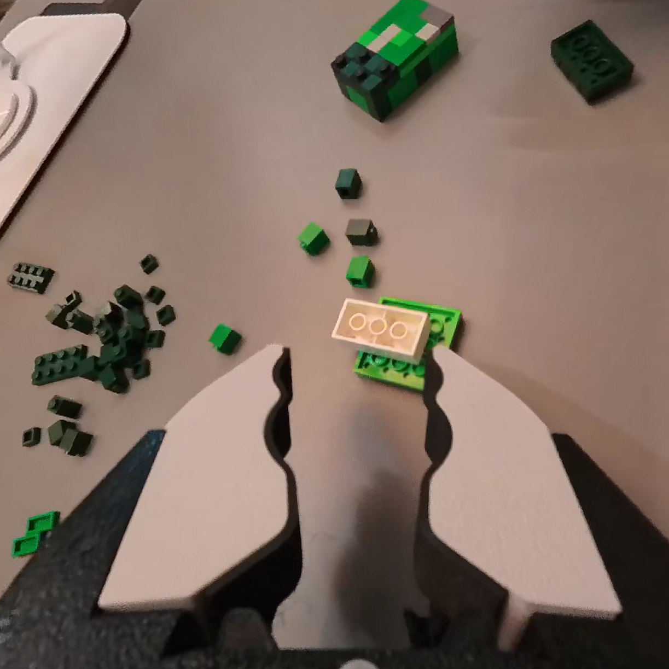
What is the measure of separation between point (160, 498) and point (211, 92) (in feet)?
0.890

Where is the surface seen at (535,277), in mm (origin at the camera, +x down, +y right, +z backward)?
(-19, 74, -159)

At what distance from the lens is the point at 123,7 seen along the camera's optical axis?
0.372 m

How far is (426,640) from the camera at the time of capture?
0.123 meters

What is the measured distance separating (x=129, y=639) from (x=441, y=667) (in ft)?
0.132

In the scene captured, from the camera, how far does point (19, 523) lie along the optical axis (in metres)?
0.205

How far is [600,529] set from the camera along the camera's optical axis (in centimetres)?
6.7

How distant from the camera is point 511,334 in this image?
0.153 meters

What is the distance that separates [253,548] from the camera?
66 millimetres

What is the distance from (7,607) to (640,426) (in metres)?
0.154

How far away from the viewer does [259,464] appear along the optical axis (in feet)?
0.272

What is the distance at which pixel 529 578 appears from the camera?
0.197 ft

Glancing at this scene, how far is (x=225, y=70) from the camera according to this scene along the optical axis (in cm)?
28.7

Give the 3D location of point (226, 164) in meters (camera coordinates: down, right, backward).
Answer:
(-0.088, -0.056, -0.252)

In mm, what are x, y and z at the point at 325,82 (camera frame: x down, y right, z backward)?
(-128, -3, -247)
